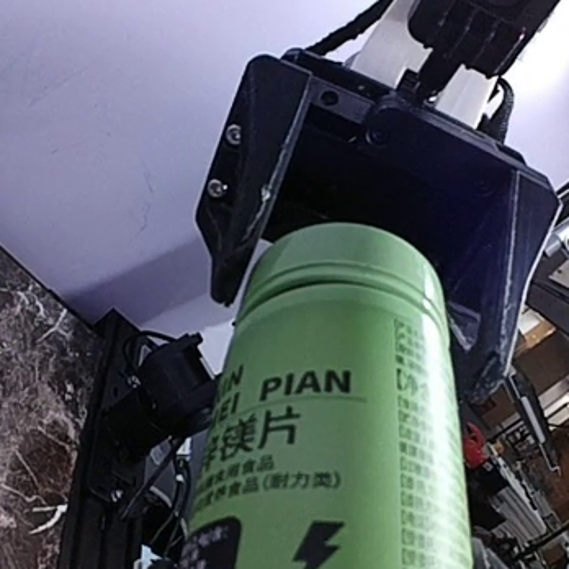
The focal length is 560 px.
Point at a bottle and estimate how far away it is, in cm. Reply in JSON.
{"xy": [326, 564], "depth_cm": 6.5}
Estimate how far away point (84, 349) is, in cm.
62.7
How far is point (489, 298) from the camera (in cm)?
15.6
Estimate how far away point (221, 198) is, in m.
0.184
